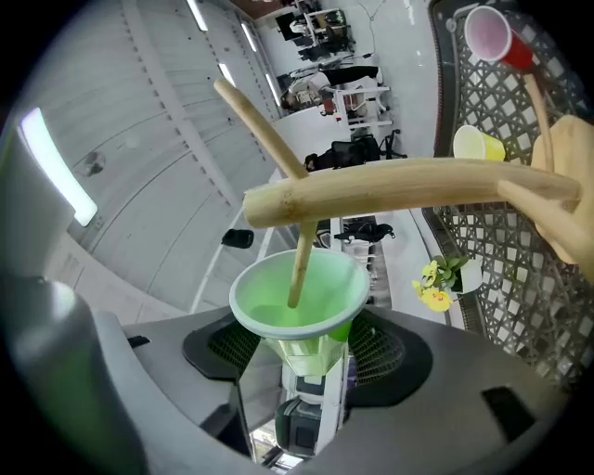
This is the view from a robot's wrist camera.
**Question:** How far is it from the lime-green plastic cup at pixel (x=327, y=295) over to the pale wooden mug tree at pixel (x=399, y=190)?
**Answer:** 0.08 metres.

**Question:** In this picture, how far from the camera is the pale wooden mug tree at pixel (x=399, y=190)?
**Answer:** 0.05 metres.

**Question:** Let me know the depth of the lime-green plastic cup at pixel (x=327, y=295).
**Answer:** 0.09 metres.

**Question:** Estimate the real-world distance between the spot at (x=218, y=230) and the spot at (x=235, y=267).
**Answer:** 1.39 metres.

